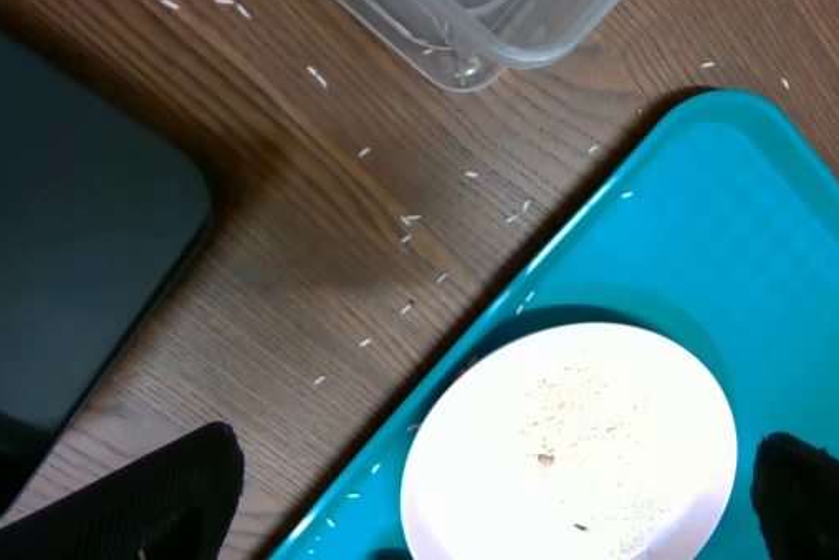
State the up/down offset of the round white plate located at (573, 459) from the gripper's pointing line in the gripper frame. Down 158 mm
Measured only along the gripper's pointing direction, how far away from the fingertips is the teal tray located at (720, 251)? 196 mm
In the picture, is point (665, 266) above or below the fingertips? Above
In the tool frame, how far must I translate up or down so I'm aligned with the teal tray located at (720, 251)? Down 51 mm
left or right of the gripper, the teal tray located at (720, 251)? Right
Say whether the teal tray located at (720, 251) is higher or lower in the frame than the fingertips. Higher
